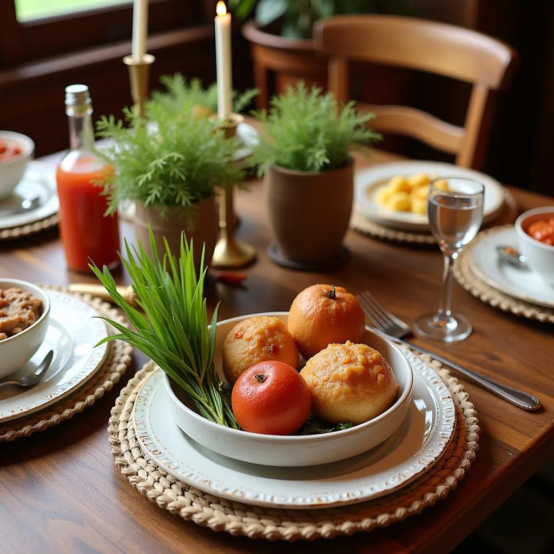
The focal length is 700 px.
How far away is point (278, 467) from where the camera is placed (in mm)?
697

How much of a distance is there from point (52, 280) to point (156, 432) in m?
0.49

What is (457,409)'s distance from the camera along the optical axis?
2.62 ft

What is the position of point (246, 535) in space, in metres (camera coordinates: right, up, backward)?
(-0.03, -0.23, -0.63)

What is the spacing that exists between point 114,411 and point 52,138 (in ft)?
6.61

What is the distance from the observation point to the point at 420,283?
1.14m

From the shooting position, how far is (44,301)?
878mm

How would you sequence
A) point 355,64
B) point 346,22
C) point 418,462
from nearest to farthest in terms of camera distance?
point 418,462
point 346,22
point 355,64

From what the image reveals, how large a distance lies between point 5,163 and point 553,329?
0.98 m

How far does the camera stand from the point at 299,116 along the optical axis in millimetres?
1108

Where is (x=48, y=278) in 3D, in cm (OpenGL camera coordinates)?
(-37, 0, -115)

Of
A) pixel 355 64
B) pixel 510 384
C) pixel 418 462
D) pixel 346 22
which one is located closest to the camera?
pixel 418 462

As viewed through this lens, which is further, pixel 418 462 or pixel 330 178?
pixel 330 178

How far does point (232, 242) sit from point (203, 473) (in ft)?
1.94

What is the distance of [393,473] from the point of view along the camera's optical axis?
0.68m

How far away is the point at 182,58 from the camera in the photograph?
9.37ft

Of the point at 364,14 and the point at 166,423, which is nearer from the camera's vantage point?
the point at 166,423

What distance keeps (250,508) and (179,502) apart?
0.07 metres

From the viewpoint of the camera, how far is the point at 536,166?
121 inches

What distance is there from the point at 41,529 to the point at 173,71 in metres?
2.46

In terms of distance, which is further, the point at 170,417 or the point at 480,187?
the point at 480,187

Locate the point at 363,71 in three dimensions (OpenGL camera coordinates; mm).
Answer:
(339, 803, -2734)

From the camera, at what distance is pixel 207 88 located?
296 cm
